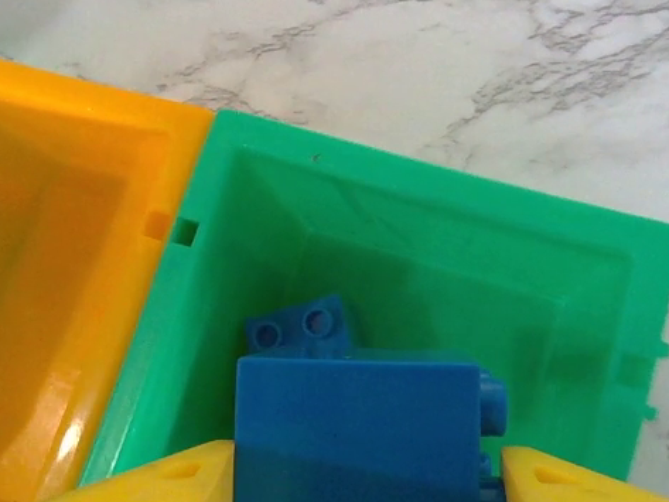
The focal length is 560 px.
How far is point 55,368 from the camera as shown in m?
0.23

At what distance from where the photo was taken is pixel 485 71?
223mm

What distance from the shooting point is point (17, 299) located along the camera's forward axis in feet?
0.78

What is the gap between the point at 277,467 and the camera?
0.08 m

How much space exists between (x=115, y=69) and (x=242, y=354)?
0.15m

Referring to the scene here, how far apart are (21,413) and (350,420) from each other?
7.71 inches

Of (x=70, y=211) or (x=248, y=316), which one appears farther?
(x=70, y=211)

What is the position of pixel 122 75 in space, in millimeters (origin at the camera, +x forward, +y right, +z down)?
(258, -96, -79)

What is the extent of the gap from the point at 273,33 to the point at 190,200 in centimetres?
13.0

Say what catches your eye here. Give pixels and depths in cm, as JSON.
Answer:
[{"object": "blue lego", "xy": [352, 461], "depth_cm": 8.3}]

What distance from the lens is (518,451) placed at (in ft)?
0.28

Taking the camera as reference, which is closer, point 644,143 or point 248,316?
point 248,316

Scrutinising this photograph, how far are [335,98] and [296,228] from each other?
0.06 meters

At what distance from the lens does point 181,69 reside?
252 millimetres

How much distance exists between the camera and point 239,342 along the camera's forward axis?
18.1 centimetres

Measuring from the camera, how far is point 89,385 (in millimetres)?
143

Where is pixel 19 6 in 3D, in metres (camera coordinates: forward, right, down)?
(0.279, -0.153, -0.119)
